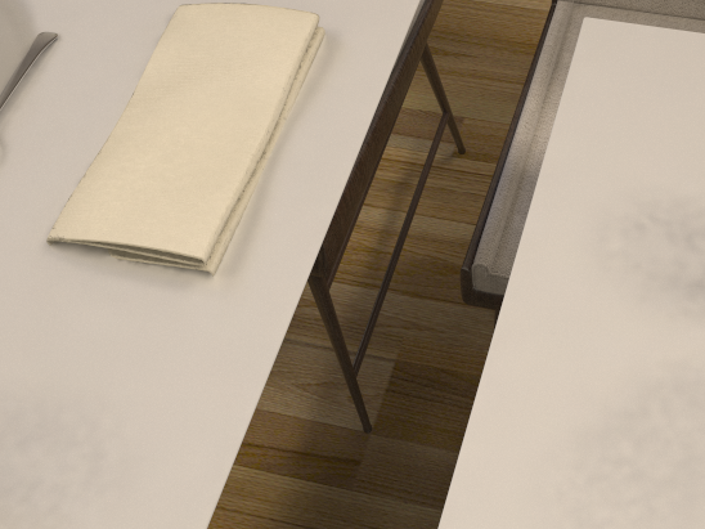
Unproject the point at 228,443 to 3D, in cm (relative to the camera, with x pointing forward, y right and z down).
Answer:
(81, -9, 13)

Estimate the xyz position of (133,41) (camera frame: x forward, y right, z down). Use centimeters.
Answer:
(106, -20, -20)

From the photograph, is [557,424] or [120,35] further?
[120,35]

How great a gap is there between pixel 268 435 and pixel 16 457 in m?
0.86

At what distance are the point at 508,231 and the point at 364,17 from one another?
12.3 inches

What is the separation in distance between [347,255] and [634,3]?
637mm

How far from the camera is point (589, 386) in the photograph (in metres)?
0.80

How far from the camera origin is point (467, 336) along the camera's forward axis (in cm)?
172

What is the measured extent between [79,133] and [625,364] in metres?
0.51

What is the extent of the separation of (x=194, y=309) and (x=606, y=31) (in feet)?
1.43

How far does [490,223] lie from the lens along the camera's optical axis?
1.23 m

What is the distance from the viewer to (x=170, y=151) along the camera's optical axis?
96cm

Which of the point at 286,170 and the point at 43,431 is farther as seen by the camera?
the point at 286,170

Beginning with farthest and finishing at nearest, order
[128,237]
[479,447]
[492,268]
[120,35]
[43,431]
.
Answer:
[492,268] → [120,35] → [128,237] → [43,431] → [479,447]

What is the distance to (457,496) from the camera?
76 cm

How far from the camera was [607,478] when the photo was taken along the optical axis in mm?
755

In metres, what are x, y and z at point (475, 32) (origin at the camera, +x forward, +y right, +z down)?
(2.09, 0.23, -0.43)

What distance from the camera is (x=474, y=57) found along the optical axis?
206 centimetres

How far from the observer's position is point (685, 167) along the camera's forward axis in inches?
35.3

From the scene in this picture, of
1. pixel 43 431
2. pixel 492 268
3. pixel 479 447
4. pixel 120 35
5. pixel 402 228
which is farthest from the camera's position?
pixel 402 228

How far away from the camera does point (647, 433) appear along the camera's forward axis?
0.77m

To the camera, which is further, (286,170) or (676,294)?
(286,170)

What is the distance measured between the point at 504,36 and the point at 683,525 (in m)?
1.47
